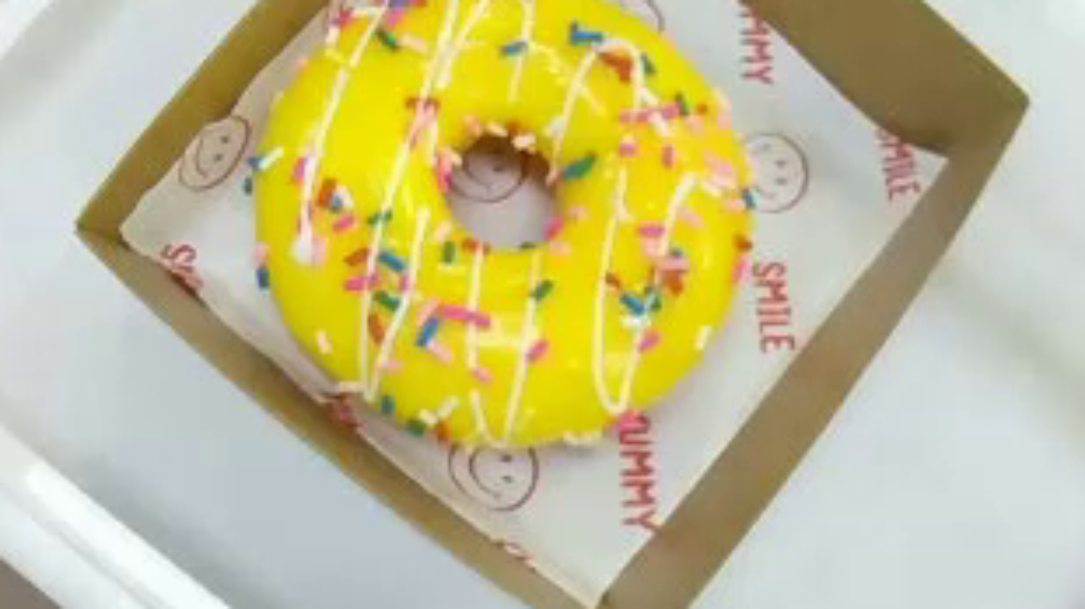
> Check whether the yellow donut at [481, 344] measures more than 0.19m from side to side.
No
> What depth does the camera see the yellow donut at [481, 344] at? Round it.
It's roughly 22cm from the lens.
